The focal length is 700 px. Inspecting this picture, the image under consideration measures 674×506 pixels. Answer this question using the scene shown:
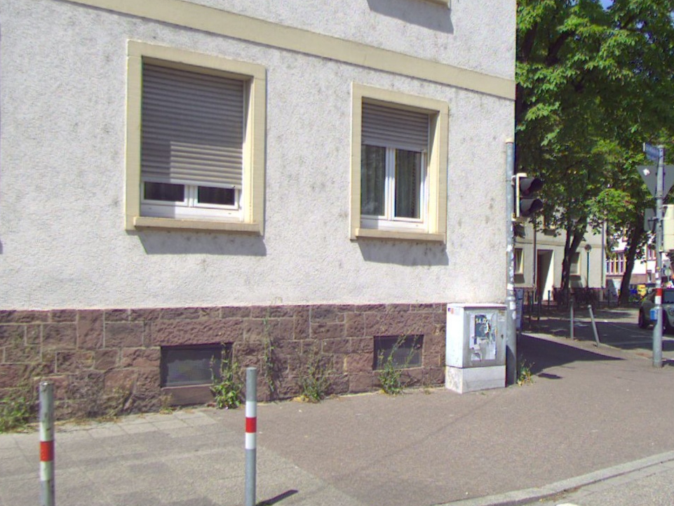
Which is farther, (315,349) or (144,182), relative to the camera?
(315,349)

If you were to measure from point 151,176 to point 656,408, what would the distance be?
652 centimetres

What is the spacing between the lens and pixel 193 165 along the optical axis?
745cm

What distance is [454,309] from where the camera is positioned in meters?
8.96

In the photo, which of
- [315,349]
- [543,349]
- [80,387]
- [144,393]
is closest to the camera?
[80,387]

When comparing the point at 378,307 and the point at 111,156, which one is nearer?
the point at 111,156

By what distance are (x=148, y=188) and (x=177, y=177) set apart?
37cm

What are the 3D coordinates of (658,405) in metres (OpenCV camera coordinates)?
(4.11, 1.87, 8.78)

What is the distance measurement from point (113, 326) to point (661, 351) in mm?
13723

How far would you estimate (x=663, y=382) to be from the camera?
10780 mm

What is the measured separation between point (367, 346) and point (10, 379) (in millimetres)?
3933

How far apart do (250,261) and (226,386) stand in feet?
4.34

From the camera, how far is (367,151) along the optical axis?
9151 millimetres

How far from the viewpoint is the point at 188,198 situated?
750cm

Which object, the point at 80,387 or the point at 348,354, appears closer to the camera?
the point at 80,387

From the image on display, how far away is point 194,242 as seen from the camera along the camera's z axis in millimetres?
7305

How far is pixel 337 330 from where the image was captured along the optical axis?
816 cm

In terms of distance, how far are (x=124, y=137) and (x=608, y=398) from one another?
660 centimetres

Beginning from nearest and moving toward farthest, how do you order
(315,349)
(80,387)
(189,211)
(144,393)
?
1. (80,387)
2. (144,393)
3. (189,211)
4. (315,349)

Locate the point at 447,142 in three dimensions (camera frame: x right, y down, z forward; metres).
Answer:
(1.46, -1.38, 9.20)

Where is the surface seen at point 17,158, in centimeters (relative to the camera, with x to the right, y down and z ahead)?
(-290, -82, 637)

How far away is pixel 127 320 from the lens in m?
6.84

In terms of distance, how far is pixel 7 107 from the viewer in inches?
250
